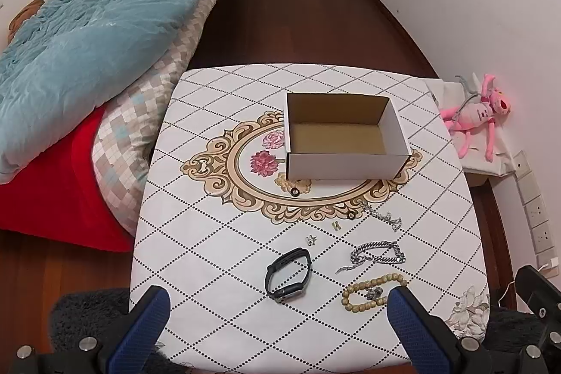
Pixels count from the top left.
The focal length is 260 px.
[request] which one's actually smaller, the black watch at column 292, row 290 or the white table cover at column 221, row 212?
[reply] the black watch
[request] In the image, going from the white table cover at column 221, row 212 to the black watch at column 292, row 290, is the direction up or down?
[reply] down
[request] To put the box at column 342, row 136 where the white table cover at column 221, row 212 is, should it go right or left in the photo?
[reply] left
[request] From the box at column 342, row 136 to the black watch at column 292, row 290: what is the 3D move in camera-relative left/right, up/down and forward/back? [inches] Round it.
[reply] left by 4 inches, down by 9 inches, back by 5 inches
